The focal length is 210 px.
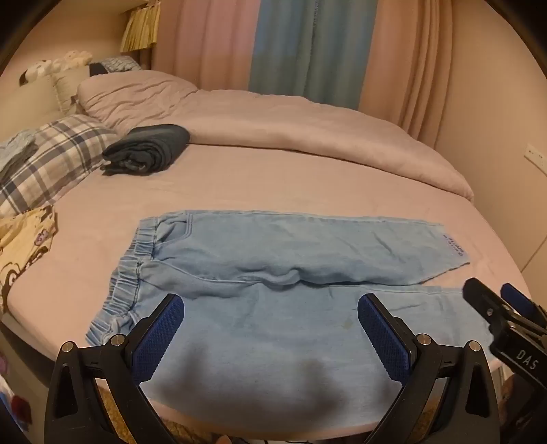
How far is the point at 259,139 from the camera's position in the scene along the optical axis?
61.8cm

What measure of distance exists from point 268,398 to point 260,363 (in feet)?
0.129

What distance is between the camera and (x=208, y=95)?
3.275 ft

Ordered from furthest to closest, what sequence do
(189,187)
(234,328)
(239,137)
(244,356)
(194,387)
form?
(239,137)
(189,187)
(234,328)
(244,356)
(194,387)

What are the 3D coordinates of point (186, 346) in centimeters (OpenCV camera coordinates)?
(-9.1, 12.0, 18.4)

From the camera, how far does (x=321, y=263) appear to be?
0.253 m

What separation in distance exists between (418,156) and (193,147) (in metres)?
0.826

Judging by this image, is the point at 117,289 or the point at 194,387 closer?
the point at 194,387

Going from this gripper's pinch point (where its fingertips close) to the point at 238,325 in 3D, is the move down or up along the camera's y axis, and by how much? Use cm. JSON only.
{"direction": "down", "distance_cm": 6.7}

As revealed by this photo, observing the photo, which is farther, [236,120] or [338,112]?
[338,112]

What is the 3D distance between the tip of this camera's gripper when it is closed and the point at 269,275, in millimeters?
112

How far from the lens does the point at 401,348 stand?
0.200 feet

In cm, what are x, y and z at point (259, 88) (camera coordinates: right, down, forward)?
(-8.9, -96.9, 117.7)

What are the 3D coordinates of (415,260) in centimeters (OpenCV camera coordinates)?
(24.4, 4.8, 30.0)

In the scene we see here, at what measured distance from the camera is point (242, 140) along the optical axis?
619 millimetres

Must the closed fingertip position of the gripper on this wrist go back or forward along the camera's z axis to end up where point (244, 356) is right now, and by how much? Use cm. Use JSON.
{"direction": "forward", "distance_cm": 5.7}

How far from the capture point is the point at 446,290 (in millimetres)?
267

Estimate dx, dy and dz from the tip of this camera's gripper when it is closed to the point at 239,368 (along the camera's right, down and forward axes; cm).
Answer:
(-3.3, 10.1, 4.5)

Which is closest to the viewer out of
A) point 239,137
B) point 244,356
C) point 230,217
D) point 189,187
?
point 244,356

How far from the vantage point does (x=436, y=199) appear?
1.804 feet

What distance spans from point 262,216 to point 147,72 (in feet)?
3.785

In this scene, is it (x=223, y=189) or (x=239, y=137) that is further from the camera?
(x=239, y=137)

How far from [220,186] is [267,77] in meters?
1.152

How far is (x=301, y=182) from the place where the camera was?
48.7cm

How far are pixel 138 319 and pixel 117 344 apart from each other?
159 millimetres

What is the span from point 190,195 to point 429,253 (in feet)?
1.617

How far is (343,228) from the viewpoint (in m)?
0.369
